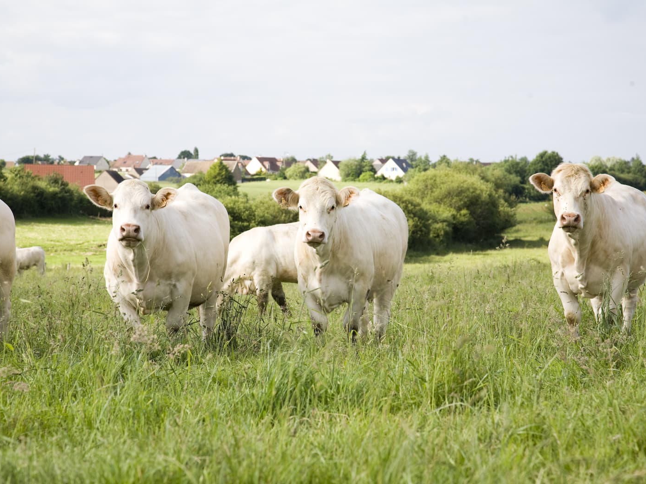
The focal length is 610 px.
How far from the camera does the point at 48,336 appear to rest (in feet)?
17.4

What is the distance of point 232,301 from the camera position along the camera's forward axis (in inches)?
248

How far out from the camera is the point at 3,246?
6.75 m

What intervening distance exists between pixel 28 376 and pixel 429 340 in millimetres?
3034

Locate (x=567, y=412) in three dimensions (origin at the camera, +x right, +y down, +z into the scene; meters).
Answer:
(1.48, 1.03, 3.66)

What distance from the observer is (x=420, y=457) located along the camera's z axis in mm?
3015

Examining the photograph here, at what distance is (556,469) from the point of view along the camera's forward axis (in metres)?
2.88

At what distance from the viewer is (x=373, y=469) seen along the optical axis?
2.79 metres

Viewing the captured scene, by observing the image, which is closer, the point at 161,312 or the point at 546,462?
the point at 546,462

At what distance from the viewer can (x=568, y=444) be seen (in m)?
3.31

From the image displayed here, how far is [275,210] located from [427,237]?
468 inches

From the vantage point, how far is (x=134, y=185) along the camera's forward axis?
6.12 m

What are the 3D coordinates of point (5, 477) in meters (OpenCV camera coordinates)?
(-1.46, 1.08, 2.81)

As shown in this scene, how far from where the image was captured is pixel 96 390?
389cm

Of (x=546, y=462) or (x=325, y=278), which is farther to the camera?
(x=325, y=278)

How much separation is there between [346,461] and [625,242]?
17.6 ft

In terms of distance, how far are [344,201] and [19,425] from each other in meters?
4.05

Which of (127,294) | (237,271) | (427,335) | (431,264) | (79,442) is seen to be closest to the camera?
(79,442)

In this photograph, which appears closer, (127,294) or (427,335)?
(427,335)

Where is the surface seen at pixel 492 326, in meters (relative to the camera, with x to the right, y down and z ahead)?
(1.74, 0.87, 6.23)

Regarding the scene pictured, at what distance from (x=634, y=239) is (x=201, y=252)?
16.9ft

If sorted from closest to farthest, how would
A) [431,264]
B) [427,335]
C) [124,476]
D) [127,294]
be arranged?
[124,476] < [427,335] < [127,294] < [431,264]

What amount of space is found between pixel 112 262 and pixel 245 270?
4.86m
